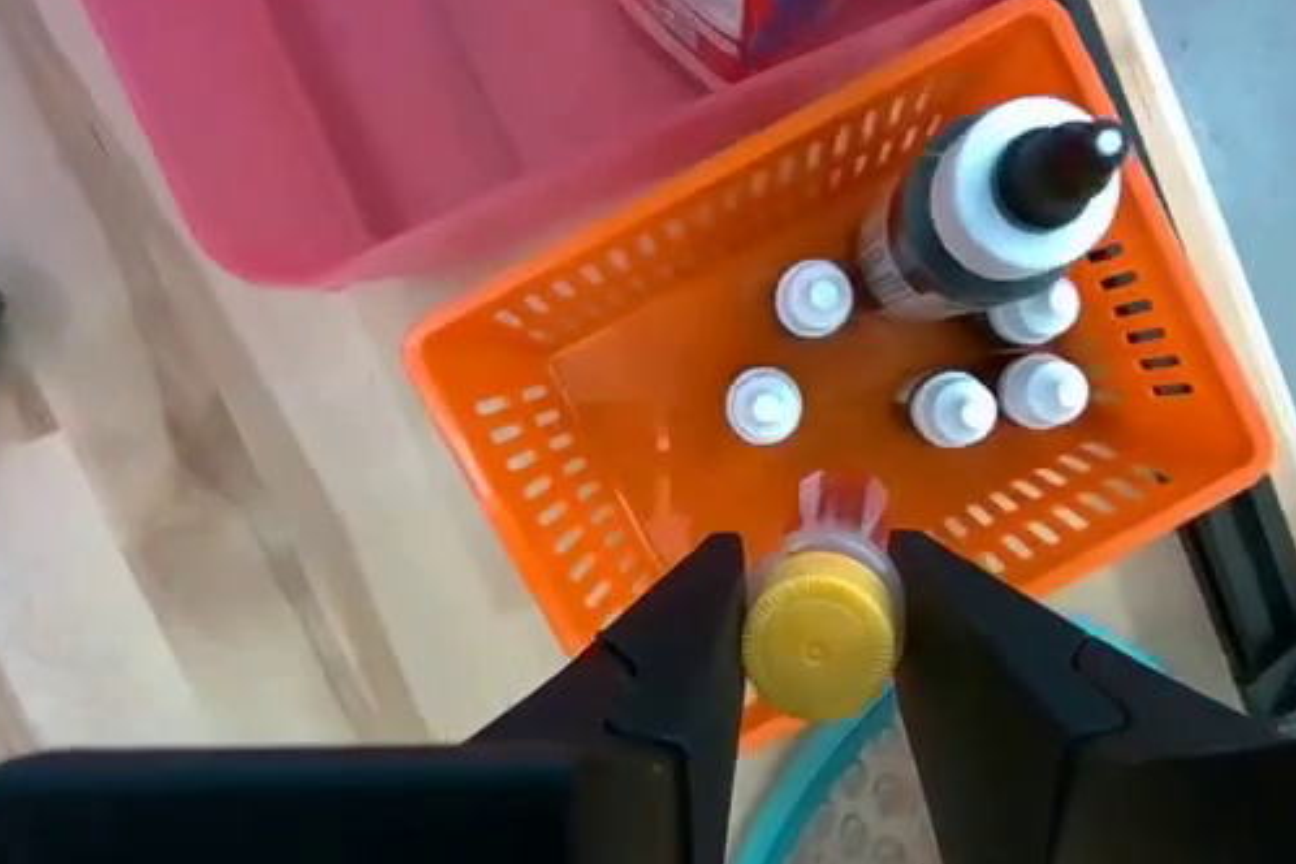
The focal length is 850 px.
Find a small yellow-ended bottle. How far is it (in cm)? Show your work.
Location: (823, 618)
Opposite edges: (751, 589), (900, 607)
Size in pixels = √((900 - 751)² + (607 - 589)²) = 150 px
Physical size ≈ 1.6 cm
Distance from the camera = focal length · physical size / size in pixels = 850 · 1.6 / 150 = 9.1 cm
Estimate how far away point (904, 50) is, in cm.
17.1
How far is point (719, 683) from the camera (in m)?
0.077
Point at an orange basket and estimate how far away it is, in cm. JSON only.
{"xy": [576, 368], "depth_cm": 22.9}
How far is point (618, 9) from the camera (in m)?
0.225
